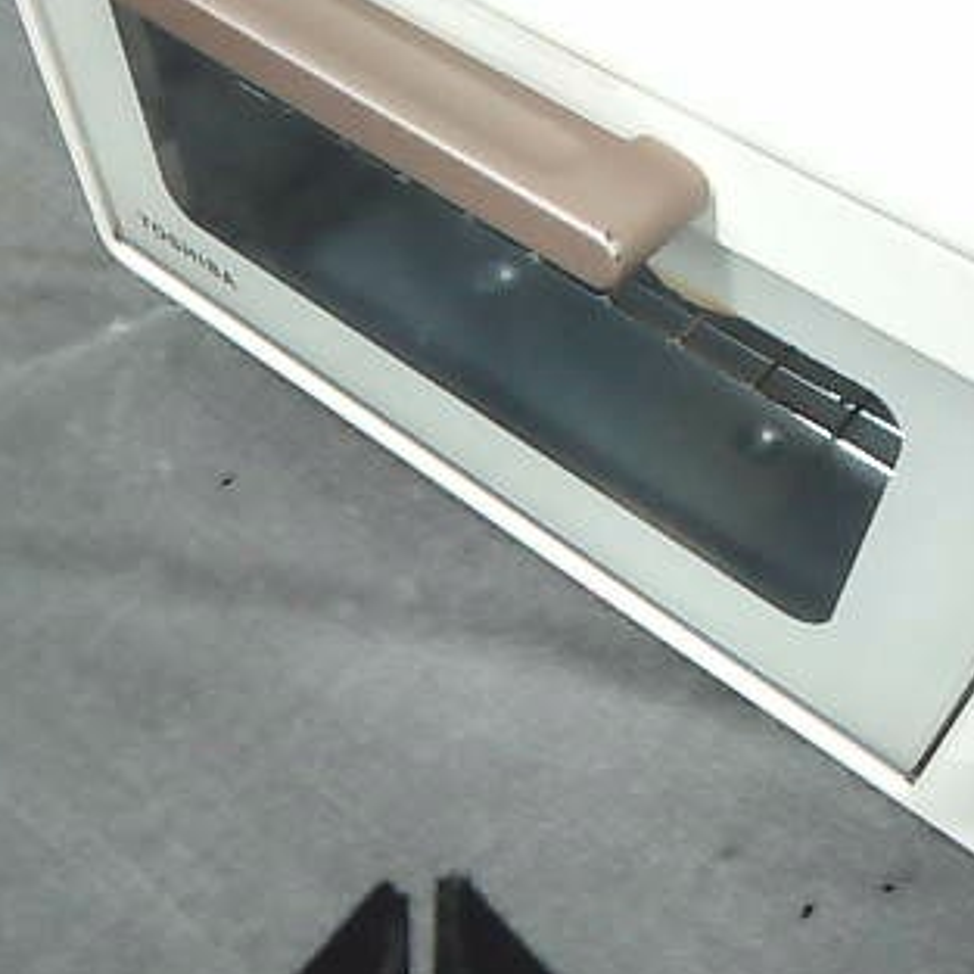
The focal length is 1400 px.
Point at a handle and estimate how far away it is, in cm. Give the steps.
Position in the image: (390, 94)
Endpoints: (355, 140), (420, 30)
Span in pixels = sqrt((420 - 355)^2 + (140 - 30)^2) = 128 px
Real span ≈ 2.4 cm
Depth = focal length * real span / span in pixels = 1400 * 2.4 / 128 = 26.2 cm
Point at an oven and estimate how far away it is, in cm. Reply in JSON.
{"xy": [888, 627], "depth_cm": 30.9}
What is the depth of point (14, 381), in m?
0.474
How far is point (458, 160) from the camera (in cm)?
24.7
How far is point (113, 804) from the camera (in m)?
0.395
